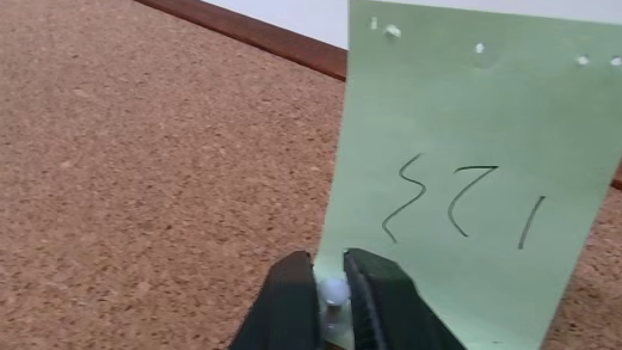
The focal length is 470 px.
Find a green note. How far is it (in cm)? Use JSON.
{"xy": [490, 122], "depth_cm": 8.3}
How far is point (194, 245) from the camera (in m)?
0.123
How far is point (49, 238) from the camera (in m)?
0.127
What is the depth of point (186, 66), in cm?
19.4
